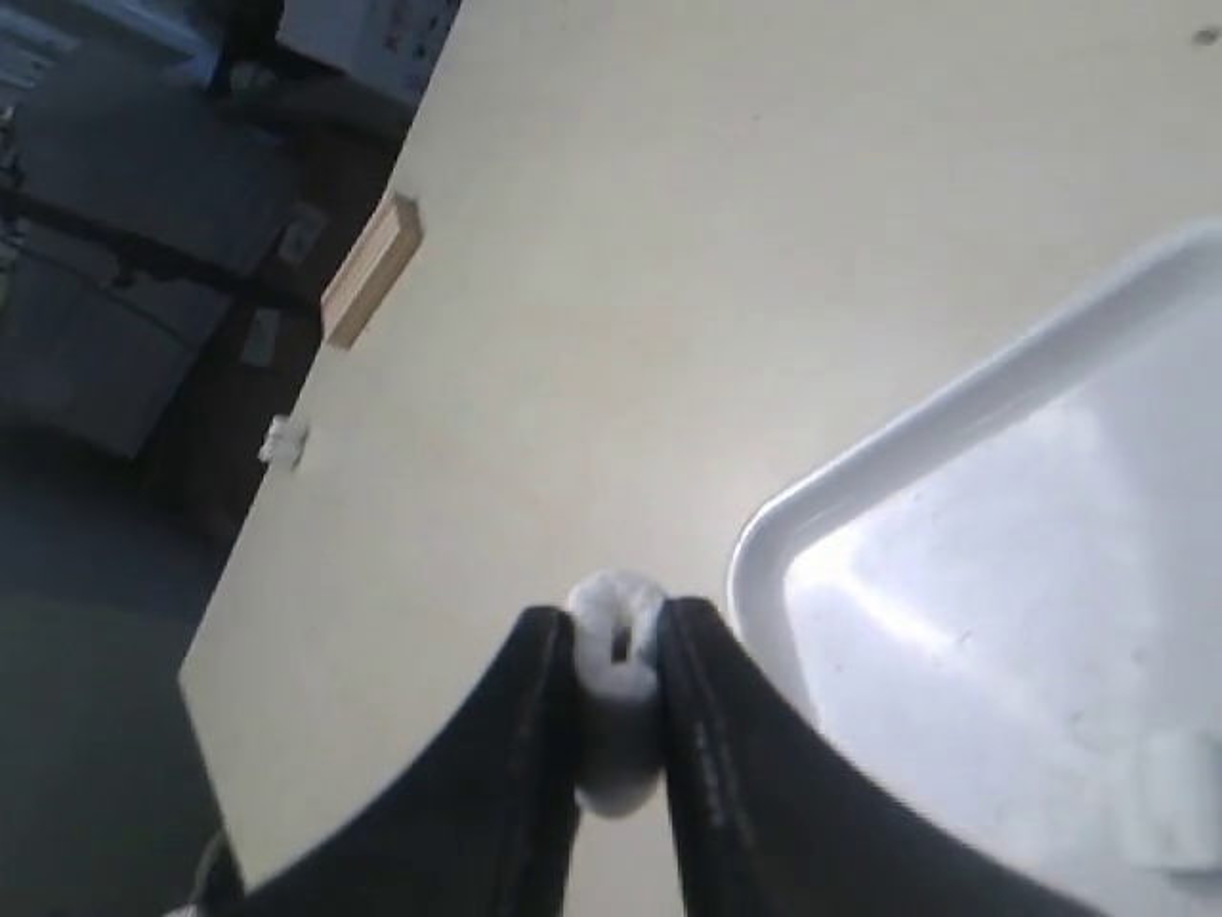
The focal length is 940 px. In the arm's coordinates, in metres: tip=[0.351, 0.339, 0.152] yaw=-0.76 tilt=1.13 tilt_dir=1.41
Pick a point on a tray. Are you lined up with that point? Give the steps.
Tray: pixel (982, 600)
Where the gripper would land if lowered vertically: (1157, 794)
Offset right in the picture ≈ -0.032 m
Offset up in the picture ≈ 0.052 m
Picture right, in the arm's axes = (cos(yaw), sin(yaw)) = (cos(-0.76), sin(-0.76)) = (0.725, -0.689)
Picture up, in the arm's axes = (-sin(yaw), cos(yaw)) = (0.689, 0.725)
Move = offset right × picture right + offset up × picture up = -0.032 × (0.725, -0.689) + 0.052 × (0.689, 0.725) = (0.013, 0.060) m
Goal = tip + move = (0.351, 0.339) + (0.013, 0.060) = (0.364, 0.399) m
Length of the move = √(0.013² + 0.060²) = 0.061 m
Lined up (within 0.02 m)? 0.061 ≥ 0.02, so no
